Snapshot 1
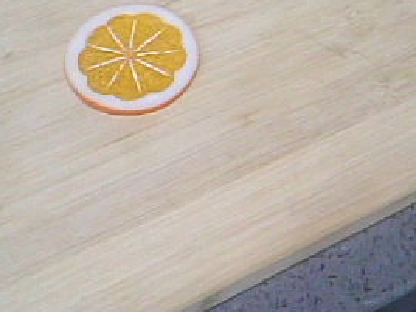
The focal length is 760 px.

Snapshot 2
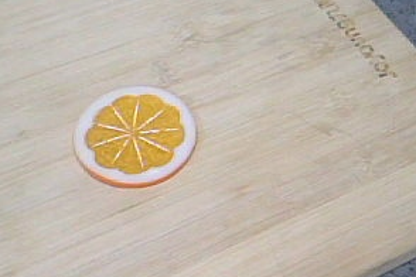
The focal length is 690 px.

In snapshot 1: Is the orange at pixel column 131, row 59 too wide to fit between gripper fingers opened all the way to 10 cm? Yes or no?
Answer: No.
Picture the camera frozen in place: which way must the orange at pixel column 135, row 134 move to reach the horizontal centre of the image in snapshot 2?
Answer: Right.
